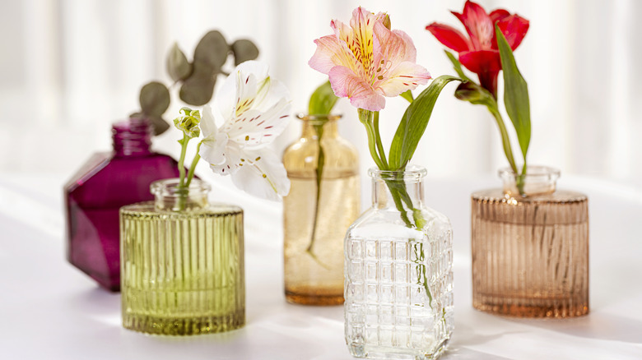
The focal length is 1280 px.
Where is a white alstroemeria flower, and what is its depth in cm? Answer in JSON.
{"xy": [248, 131], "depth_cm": 70.0}
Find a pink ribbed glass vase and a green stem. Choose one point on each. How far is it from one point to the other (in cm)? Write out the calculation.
Pink ribbed glass vase: pixel (531, 248), depth ~ 73.2 cm
Green stem: pixel (394, 186), depth ~ 66.3 cm
Difference across the image ~ 9.0 cm
Depth difference = 73.2 - 66.3 = 6.9 cm
Distance = sqrt(difference across the image**2 + depth difference**2) = sqrt(9.0**2 + 6.9**2) = 11.3 cm
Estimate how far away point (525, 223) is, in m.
0.732
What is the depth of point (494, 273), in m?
0.743
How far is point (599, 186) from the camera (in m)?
1.047
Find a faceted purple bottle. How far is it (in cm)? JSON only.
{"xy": [109, 197], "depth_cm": 80.7}
